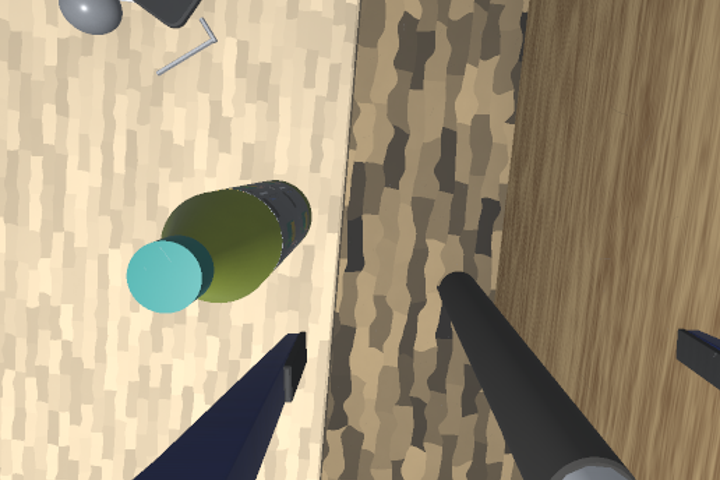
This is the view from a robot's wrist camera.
lateral/vertical alignment correction for the hex key seen at (191,52)
[a] 7.3 inches to the right and 5.3 inches up
[b] 7.3 inches to the right and 5.3 inches down
[c] 7.3 inches to the left and 5.3 inches down
[d] 7.3 inches to the left and 5.3 inches up

d

How far to go forward till I'm level with the ball seen at (90,6)?
[a] 4.0 inches
[b] 8.2 inches

b

What's the fingertip-to-target distance if the target is the bottle seen at (219,246)?
[a] 22.6 inches
[b] 10.9 inches
[c] 5.2 inches
[d] 2.5 inches

c

how far do I still have to push forward to be even with the hex key seen at (191,52)
[a] 21.2 inches
[b] 14.2 inches
[c] 31.5 inches
[d] 9.6 inches

d

quick check: point (83,18) left or right of the tool tip
[a] left
[b] right

a

What's the approach distance from the fingertips to point (302,190)?
[a] 9.7 inches
[b] 20.6 inches

a

